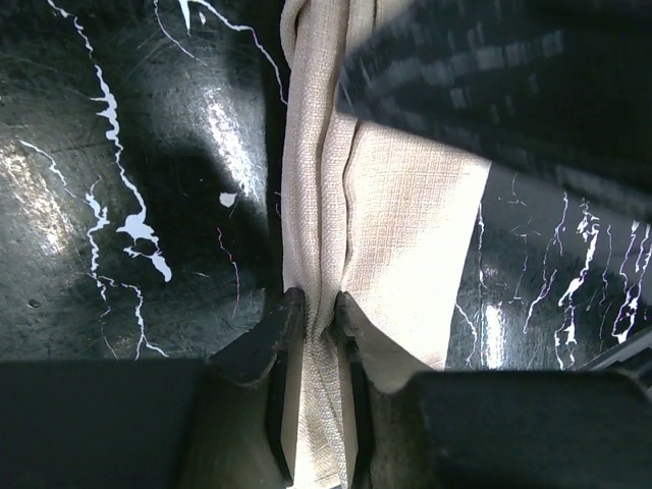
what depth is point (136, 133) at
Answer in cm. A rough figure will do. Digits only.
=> 12
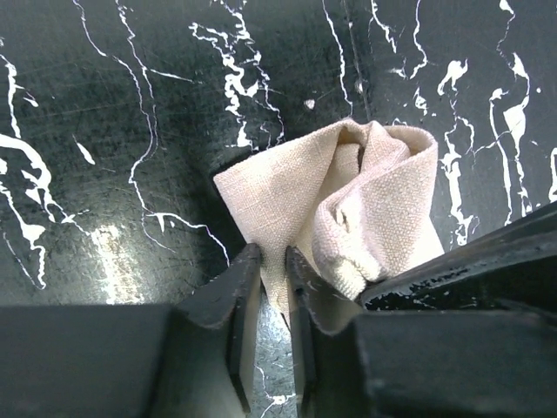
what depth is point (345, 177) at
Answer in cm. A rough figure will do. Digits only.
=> 15
